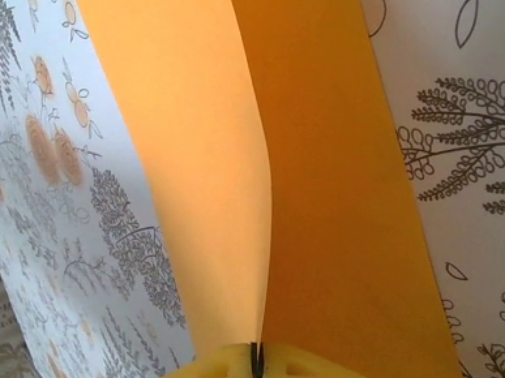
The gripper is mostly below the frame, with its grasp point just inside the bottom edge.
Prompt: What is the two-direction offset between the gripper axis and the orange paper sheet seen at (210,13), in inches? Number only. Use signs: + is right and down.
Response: (-0.4, -2.2)

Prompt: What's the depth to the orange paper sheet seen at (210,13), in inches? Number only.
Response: 4.4

